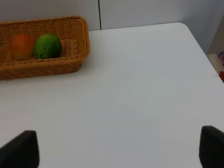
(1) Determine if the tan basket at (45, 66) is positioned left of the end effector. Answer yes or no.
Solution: yes
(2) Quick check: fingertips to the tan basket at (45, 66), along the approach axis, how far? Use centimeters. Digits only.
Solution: 36.1
